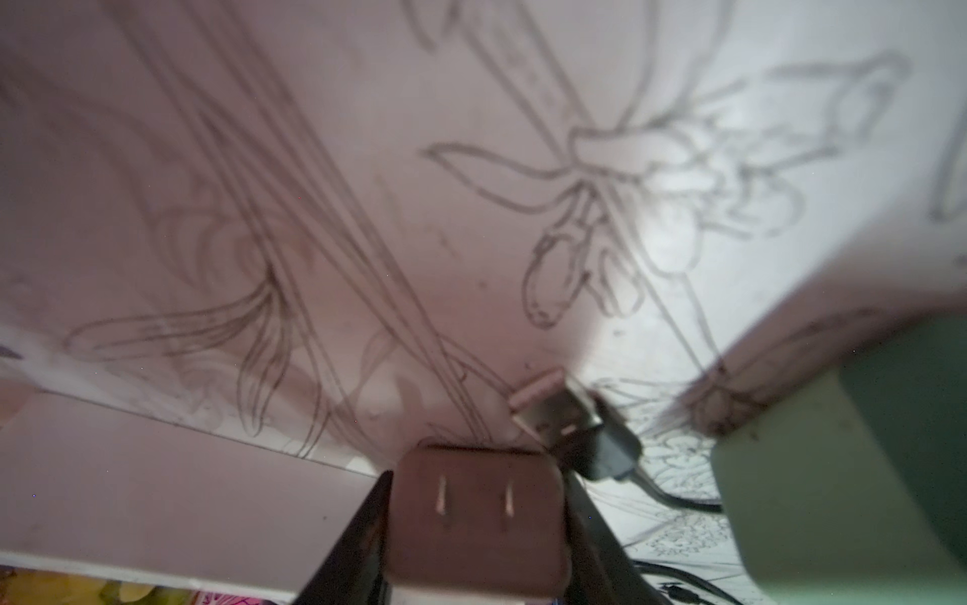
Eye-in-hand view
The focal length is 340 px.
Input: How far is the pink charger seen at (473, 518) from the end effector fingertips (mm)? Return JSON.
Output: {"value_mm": 20}
